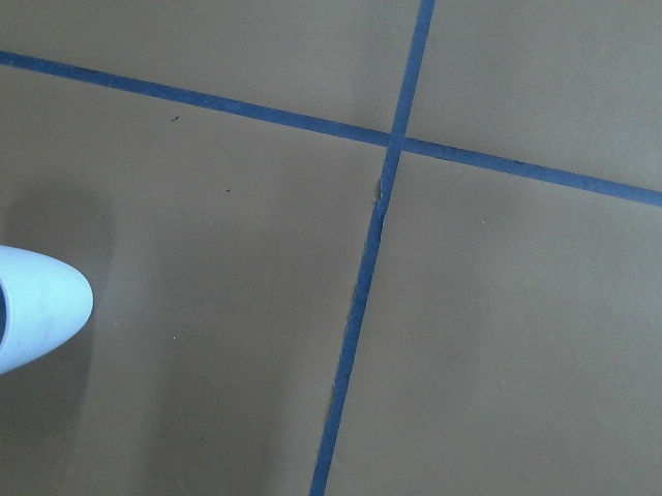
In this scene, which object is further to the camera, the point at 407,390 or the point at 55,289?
the point at 407,390

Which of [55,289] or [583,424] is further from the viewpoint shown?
[583,424]

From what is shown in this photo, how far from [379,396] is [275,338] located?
0.084 metres

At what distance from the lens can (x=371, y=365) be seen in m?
0.339

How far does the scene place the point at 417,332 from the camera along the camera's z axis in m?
0.339

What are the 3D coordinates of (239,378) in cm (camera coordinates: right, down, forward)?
(-6.6, 9.4, 34.0)

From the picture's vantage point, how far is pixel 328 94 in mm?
347

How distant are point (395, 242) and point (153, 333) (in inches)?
7.28

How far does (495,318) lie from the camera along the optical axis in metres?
0.339

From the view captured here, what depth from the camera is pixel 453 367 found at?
338 mm

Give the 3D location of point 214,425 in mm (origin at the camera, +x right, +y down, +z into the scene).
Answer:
(-83, 127, 339)

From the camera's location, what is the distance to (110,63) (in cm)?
35.0

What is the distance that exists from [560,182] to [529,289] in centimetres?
8.0

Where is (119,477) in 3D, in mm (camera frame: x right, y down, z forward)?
(-151, 165, 339)

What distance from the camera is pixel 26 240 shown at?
1.134 feet

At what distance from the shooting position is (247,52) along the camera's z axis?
0.349 meters

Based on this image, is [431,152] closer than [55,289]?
No

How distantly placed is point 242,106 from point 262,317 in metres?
0.153

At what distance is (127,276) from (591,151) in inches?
13.57

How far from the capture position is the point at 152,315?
1.124 feet

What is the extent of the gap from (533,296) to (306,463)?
199 millimetres
